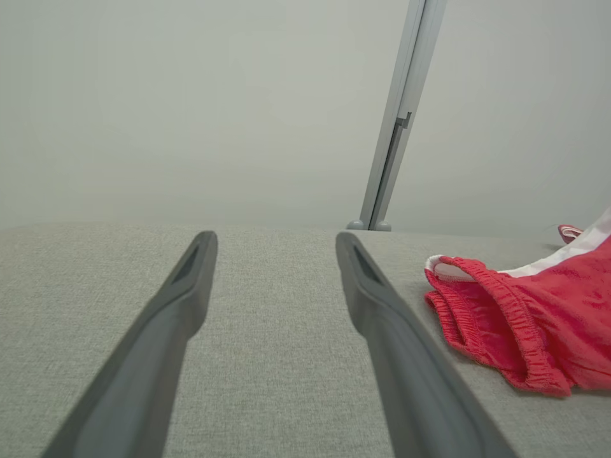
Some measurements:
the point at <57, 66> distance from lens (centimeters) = 54.8
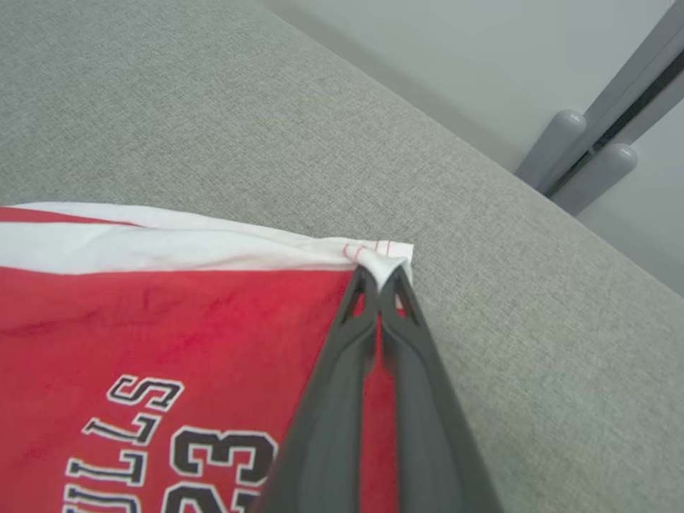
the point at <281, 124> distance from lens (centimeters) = 21.9
